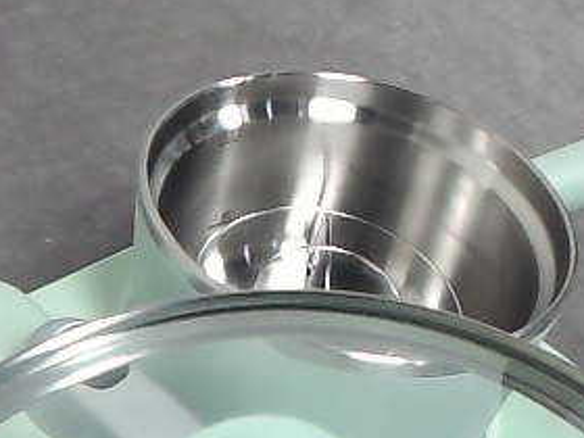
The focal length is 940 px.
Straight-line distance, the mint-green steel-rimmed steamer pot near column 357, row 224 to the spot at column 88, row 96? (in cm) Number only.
26.3
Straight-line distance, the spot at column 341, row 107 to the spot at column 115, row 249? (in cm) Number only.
16.5
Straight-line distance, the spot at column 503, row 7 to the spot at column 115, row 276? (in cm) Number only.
51.1
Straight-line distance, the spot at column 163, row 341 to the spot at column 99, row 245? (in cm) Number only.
32.2
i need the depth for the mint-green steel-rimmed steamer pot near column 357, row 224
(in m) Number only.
0.405
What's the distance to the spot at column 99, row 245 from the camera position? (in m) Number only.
0.499
